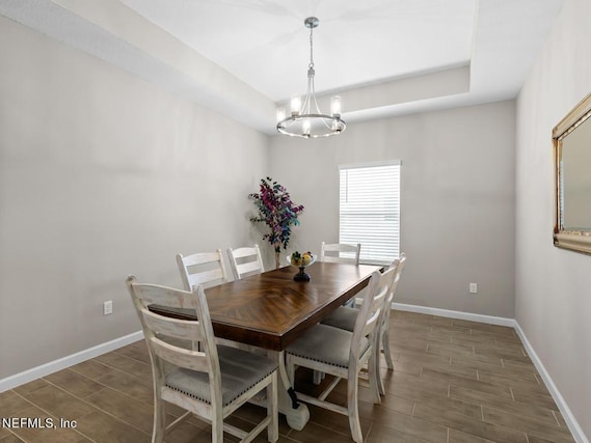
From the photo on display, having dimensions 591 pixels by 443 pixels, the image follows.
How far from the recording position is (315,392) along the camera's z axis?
222 centimetres

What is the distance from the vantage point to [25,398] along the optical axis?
6.99ft

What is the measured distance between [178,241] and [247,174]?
1.62m

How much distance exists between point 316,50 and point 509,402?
333 centimetres

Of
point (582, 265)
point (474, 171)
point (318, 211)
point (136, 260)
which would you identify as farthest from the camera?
point (318, 211)

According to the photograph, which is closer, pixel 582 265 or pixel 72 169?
pixel 582 265

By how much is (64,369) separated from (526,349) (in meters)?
4.06

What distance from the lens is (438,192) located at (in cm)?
404

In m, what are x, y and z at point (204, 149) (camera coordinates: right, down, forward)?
(-1.16, -0.91, 3.97)

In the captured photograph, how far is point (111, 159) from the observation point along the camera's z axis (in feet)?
9.65

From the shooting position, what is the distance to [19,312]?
2.31m

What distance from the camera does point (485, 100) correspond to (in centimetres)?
370

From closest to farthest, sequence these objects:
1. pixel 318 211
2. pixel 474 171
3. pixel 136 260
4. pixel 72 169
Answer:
1. pixel 72 169
2. pixel 136 260
3. pixel 474 171
4. pixel 318 211

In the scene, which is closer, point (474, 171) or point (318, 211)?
point (474, 171)

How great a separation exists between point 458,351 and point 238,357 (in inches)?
88.6

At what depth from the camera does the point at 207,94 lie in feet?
11.8

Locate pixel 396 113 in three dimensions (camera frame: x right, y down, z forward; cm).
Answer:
(132, -142, 417)

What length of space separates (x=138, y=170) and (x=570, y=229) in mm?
3547

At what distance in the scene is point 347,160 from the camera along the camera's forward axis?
4.62m

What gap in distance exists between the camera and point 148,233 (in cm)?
327

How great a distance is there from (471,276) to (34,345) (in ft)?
14.4

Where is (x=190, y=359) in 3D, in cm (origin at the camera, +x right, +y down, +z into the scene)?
(-45, 59, 135)

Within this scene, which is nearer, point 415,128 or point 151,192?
point 151,192
